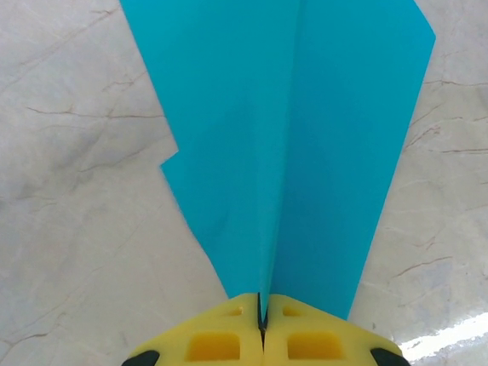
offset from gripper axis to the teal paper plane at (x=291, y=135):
0.4 in right, 1.5 in up
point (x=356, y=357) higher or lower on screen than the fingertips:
lower
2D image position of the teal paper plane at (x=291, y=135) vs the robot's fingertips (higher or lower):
higher
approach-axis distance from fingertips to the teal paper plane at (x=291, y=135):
1.6 in
